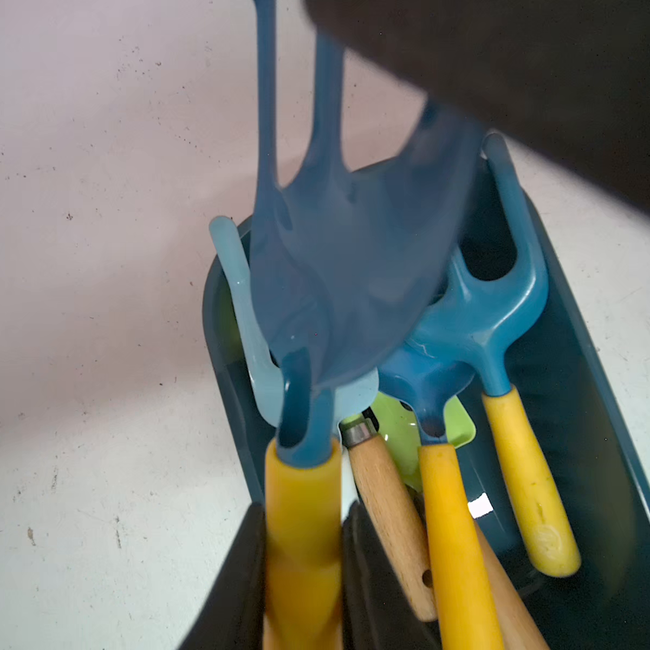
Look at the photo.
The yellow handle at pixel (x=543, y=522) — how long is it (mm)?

100 mm.

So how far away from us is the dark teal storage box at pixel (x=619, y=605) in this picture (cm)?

17.6 cm.

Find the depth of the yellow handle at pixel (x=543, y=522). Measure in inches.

7.5 in.

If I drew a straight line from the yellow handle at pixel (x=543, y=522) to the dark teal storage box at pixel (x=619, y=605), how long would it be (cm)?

4.4 cm.

